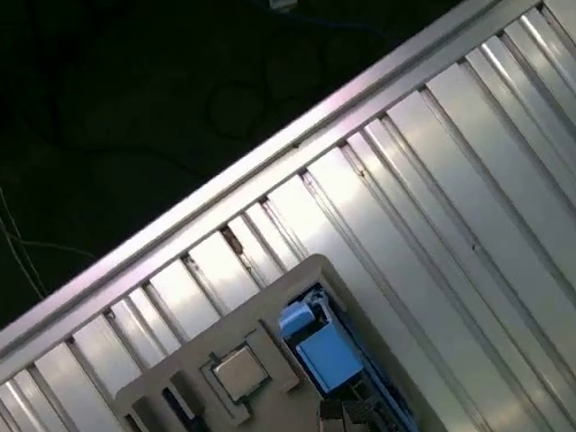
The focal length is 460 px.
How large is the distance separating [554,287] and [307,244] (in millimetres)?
204

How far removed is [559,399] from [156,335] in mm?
332

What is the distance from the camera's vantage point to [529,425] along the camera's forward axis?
1.126 ft

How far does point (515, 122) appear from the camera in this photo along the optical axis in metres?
0.369

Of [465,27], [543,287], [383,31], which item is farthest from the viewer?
[383,31]

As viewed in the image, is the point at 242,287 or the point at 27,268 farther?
the point at 27,268

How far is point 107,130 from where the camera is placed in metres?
1.272

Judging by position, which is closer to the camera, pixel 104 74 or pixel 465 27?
pixel 465 27

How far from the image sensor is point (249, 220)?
381 millimetres

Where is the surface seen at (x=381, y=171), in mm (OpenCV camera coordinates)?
(77, -37, 375)

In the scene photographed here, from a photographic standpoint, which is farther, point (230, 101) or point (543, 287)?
point (230, 101)

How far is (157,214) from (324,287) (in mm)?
974

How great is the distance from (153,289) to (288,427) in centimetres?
15.8

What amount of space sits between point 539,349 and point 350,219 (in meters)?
0.185

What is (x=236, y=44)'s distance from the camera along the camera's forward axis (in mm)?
1261

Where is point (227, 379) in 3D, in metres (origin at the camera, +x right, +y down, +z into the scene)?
(-0.047, 0.127, 0.349)

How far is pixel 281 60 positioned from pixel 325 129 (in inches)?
36.43

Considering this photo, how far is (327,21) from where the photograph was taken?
49.17 inches

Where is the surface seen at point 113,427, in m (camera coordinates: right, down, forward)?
(-0.144, 0.175, 0.372)

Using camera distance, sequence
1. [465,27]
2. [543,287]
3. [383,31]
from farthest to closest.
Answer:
1. [383,31]
2. [465,27]
3. [543,287]

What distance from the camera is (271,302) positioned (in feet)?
1.191

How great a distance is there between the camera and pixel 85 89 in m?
1.289

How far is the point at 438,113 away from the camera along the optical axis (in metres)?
0.379
